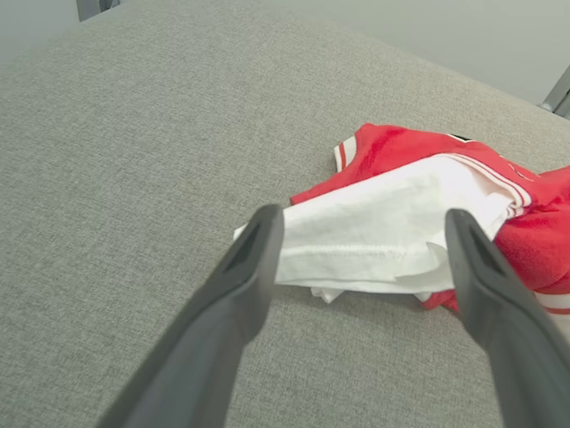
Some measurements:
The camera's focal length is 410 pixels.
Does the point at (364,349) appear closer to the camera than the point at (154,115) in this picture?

yes

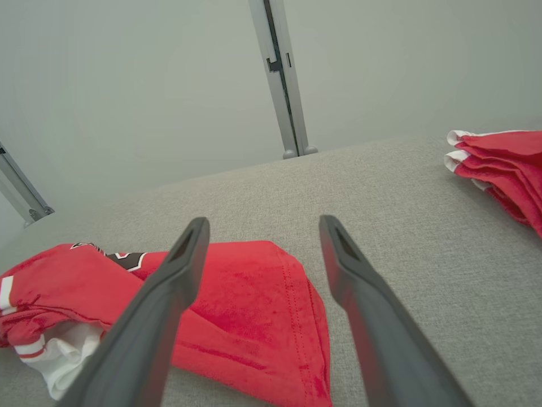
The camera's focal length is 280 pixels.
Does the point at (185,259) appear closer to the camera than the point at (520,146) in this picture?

yes

